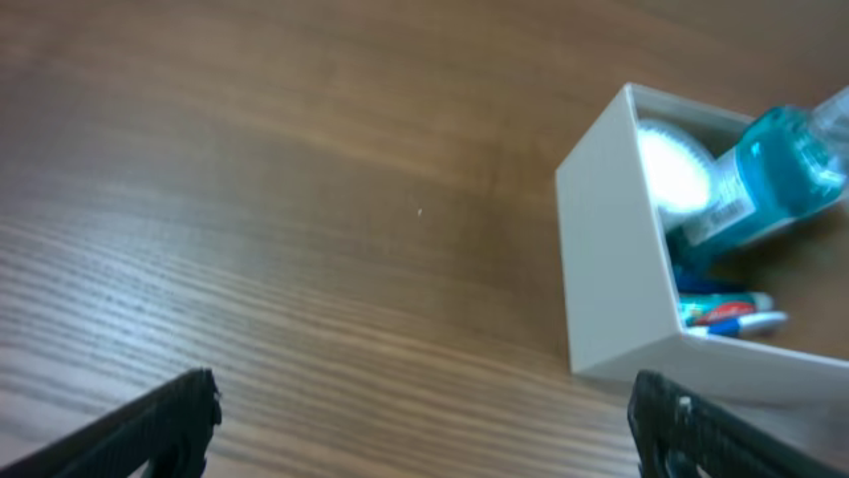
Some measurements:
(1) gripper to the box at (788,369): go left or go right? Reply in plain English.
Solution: Relative to my fingers, the box at (788,369) is on my right.
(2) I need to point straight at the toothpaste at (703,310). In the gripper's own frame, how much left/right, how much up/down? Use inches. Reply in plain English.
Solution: To line the gripper up with the toothpaste at (703,310) in its own frame, it should move 8.3 inches to the right and 4.6 inches down.
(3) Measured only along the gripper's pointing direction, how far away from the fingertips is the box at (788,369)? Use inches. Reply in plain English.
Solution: Only counting the approach direction, the box at (788,369) is forward of the fingertip plane by 4.5 inches.
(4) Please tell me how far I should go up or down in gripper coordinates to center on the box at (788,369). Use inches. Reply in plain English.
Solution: The up/down move of the end effector in its own frame that lines it up with the box at (788,369) is 3.9 inches down.
